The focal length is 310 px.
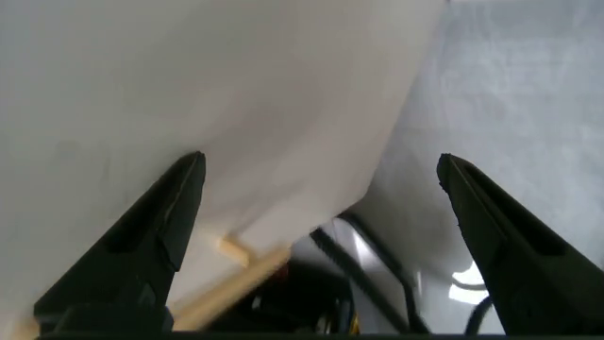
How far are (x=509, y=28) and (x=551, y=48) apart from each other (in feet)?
0.270

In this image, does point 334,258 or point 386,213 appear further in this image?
point 386,213

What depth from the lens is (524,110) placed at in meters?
0.611

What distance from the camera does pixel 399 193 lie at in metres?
0.713

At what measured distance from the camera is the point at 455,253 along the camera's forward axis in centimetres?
68.9

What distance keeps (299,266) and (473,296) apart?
0.419 m

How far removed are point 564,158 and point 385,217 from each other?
37.2 cm

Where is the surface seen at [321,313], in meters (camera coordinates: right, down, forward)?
(0.035, 0.240, 0.512)

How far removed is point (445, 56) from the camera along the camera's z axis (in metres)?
0.635

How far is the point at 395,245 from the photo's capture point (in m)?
0.734

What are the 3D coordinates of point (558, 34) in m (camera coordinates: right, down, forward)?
(0.470, -0.246, 0.556)

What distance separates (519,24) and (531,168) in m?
0.283

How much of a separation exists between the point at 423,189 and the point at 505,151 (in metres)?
0.180

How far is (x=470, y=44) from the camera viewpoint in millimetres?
613

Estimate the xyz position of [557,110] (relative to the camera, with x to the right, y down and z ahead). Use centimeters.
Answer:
(49.7, -11.3, 59.0)

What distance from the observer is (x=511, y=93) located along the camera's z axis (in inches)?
24.07

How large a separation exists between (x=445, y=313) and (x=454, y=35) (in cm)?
61.7

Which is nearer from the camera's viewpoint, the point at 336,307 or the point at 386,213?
the point at 336,307

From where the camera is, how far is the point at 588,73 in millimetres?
554

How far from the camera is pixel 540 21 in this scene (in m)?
0.562
